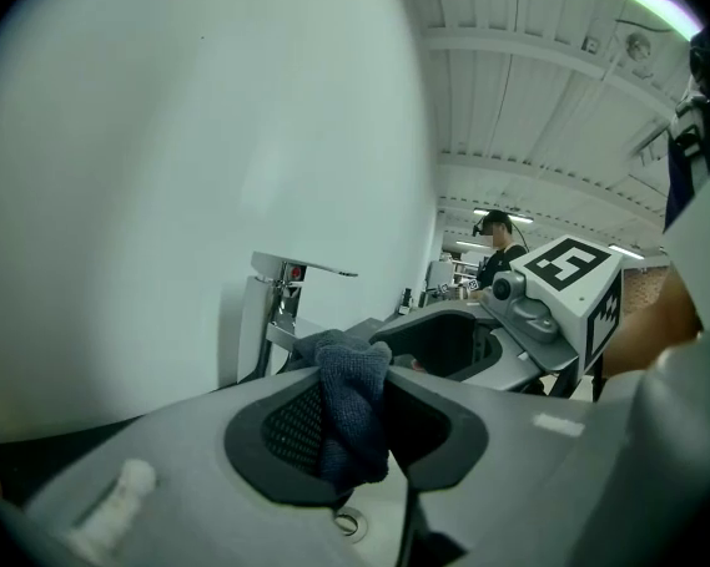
Measured from the camera, the farther of point x=207, y=218 and the cloth near x=352, y=409 is point x=207, y=218.
In camera coordinates, point x=174, y=304 has a depth of 13.3 cm.
Of the two, point x=446, y=310 and point x=363, y=163, the one nearest the camera is point x=446, y=310.
The photo places point x=369, y=253 at a depth of 60.2 cm.
Point x=202, y=292 has a depth from the camera of 16.0 cm.
Between point x=369, y=253 and the cloth near x=352, y=409, the distance is 54.2 cm.
Point x=174, y=304 and point x=207, y=218 sit about 8.9 cm from each other.
Seen from the camera, point x=283, y=158 lies at a depth of 21.6 cm.
